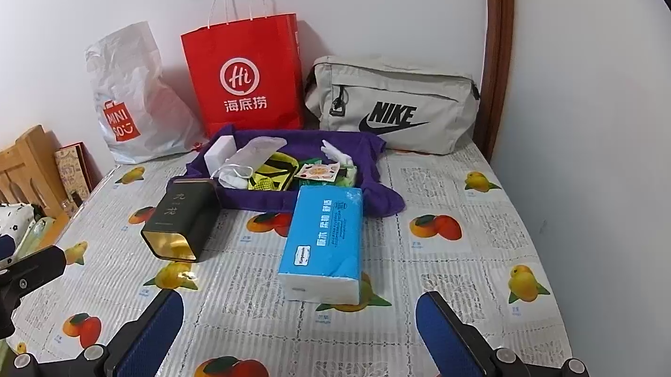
If you measured from the camera, would the blue tissue pack at (x=321, y=261) or the dark box at (x=177, y=231) be closer?
a) the blue tissue pack b) the dark box
a)

Would the blue tissue pack at (x=321, y=261) go between two walls 20 cm apart?
a) Yes b) No
a)

